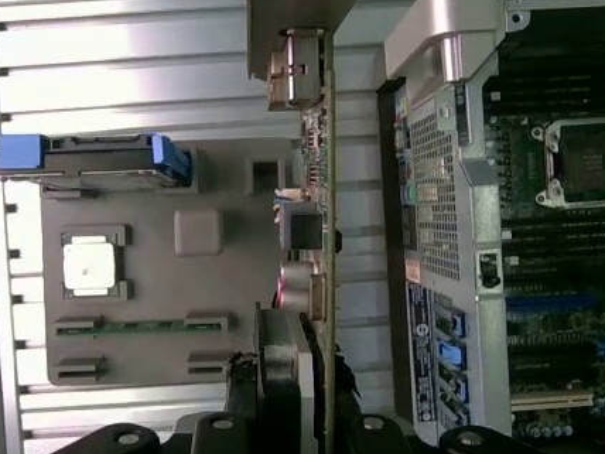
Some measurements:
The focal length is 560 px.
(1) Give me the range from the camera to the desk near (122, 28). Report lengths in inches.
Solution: 18.6 inches
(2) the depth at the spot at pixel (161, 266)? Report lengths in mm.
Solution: 472 millimeters
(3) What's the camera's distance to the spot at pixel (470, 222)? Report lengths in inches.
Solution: 13.0 inches
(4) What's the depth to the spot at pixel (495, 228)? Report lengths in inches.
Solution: 12.9 inches
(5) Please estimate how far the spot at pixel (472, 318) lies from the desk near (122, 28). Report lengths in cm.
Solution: 37.0 centimeters
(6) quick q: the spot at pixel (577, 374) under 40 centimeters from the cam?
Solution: no
